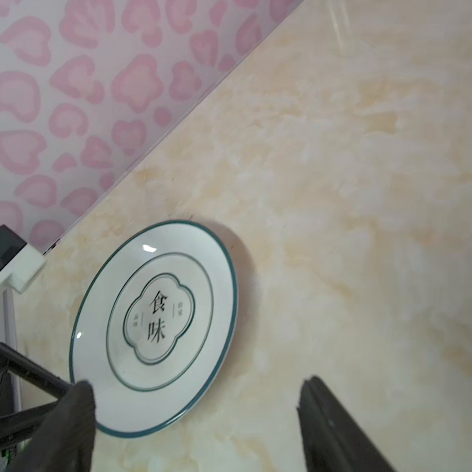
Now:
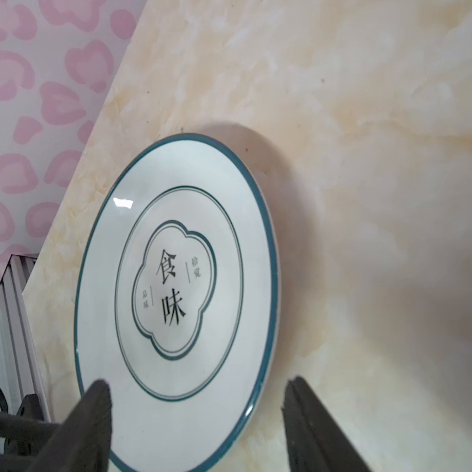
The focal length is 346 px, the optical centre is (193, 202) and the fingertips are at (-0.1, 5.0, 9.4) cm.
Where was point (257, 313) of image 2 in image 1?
[214, 346]
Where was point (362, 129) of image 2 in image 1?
[297, 262]
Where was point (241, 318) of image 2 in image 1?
[202, 350]
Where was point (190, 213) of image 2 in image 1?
[185, 273]
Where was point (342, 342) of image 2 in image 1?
[258, 373]
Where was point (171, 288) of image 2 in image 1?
[158, 318]
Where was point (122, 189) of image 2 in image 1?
[140, 240]
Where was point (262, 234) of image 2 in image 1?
[230, 303]
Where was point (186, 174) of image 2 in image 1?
[189, 248]
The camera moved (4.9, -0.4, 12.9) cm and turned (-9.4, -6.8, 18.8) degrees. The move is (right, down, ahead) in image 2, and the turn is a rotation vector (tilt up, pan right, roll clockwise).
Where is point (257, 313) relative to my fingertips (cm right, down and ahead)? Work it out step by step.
Match in image 1: (214, 346)
Lens distortion: small, but non-square pixels can throw off triangulation
Depth by eye ≈ 17.6 cm
Right of the camera ≈ 3.3 cm
Down from the camera ≈ 5.3 cm
Offset = (right, down, depth) - fingertips = (3.3, 5.3, 17.6) - (-0.1, 5.0, 9.4) = (3.4, 0.3, 8.2) cm
Between the fingers? no
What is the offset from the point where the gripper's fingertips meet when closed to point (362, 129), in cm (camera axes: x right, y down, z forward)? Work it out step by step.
Match in image 1: (297, 262)
Lens distortion: small, but non-square pixels can throw off triangulation
Depth by eye ≈ 17.1 cm
Right of the camera ≈ 8.4 cm
Down from the camera ≈ -3.4 cm
Offset = (right, down, depth) - fingertips = (8.4, -3.4, 17.1) - (-0.1, 5.0, 9.4) = (8.5, -8.4, 7.7) cm
Between the fingers? no
